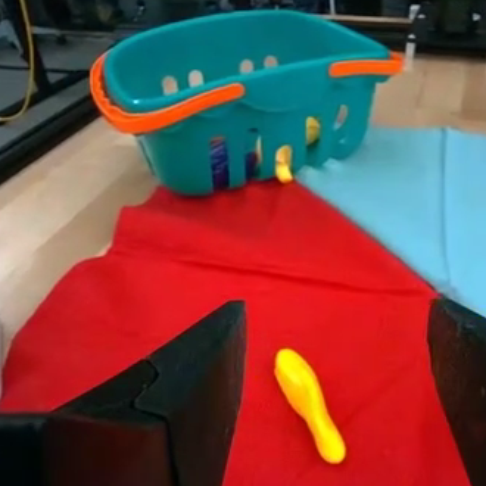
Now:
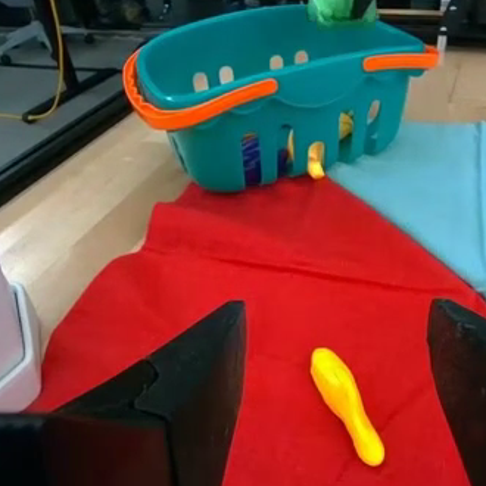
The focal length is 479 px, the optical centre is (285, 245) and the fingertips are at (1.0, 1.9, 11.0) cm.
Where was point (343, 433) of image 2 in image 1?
[305, 432]
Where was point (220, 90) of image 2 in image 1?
[187, 94]
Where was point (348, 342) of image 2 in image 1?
[312, 343]
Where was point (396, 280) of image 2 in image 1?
[361, 282]
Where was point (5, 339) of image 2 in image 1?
out of view
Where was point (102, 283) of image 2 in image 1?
[66, 287]
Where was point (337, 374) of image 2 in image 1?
[300, 374]
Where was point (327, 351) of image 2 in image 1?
[291, 351]
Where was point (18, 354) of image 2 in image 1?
out of view
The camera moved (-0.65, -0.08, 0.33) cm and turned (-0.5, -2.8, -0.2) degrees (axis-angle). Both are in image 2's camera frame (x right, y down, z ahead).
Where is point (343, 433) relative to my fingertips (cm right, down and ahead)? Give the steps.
In image 1: (305, 432)
Lens distortion: small
Corrected for the turn = (305, 432) rotated by (0.5, 2.8, 0.2) degrees = (328, 428)
Parallax in x = 328 − 343 = -15 px
Pixels from centre = 328 − 285 = 43 px
Depth = (focal length × move right − pixels from centre × move ahead) / parallax = (479 × (-0.65) − 43 × 0.33) / (-15) = (-311.35 − 14.19) / (-15) = -325.54 / (-15) = 21.7 cm
Right of the camera = (x − centre x) × depth / focal length = (343 − 285) × 21.7 / 479 = 2.6 cm
Down from the camera = (y − centre y) × depth / focal length = (433 − 245) × 21.7 / 479 = 8.5 cm
Offset = (right, down, depth) − fingertips = (2.6, 8.5, 21.7) − (1.0, 1.9, 11.0) = (1.6, 6.6, 10.7) cm
Would closing now pinch that exact spot? no
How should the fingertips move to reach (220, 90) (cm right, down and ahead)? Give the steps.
In image 1: (187, 94)
Lens distortion: small
Corrected for the turn = (187, 94) rotated by (0.5, 2.8, 0.2) degrees = (211, 90)
Parallax in x = 211 − 220 = -9 px, too small to triangulate
Depth ≈ 30.4 cm
Right of the camera = (x − centre x) × depth / focal length = (220 − 285) × 30.4 / 479 = -4.1 cm
Down from the camera = (y − centre y) × depth / focal length = (90 − 245) × 30.4 / 479 = -9.8 cm
Offset = (right, down, depth) − fingertips = (-4.1, -9.8, 30.4) − (1.0, 1.9, 11.0) = (-5.1, -11.7, 19.4) cm
Would closing now pinch that exact spot? no
